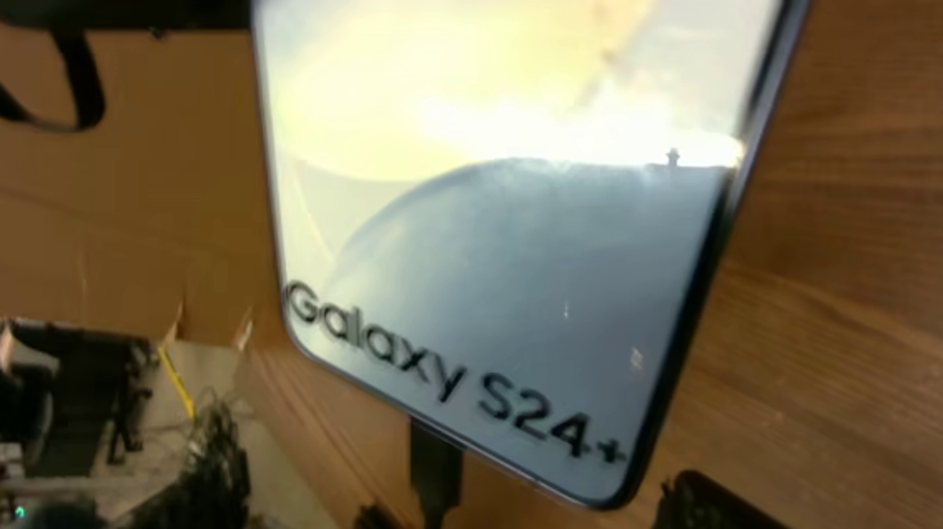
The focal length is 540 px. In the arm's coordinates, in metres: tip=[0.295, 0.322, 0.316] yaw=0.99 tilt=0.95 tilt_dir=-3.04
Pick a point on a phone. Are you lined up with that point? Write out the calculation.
Phone: pixel (509, 138)
Where the gripper would land if it went straight down: (806, 457)
Error right in the image ≈ 0.031 m (measured parallel to the ground, though from here the point appears left of the landing spot)
Error up in the image ≈ 0.046 m
Image right, in the arm's axes = (cos(yaw), sin(yaw)) = (cos(0.99), sin(0.99)) = (0.549, 0.836)
Image up, in the arm's axes = (-sin(yaw), cos(yaw)) = (-0.836, 0.549)
Move = error right × image right + error up × image up = 0.031 × (0.549, 0.836) + 0.046 × (-0.836, 0.549) = (-0.021, 0.051) m
New position = tip + move = (0.295, 0.322) + (-0.021, 0.051) = (0.274, 0.373) m
Distance to move = √((-0.021)² + 0.051²) = 0.055 m
Lined up (within 0.02 m)? 0.055 ≥ 0.02, so no
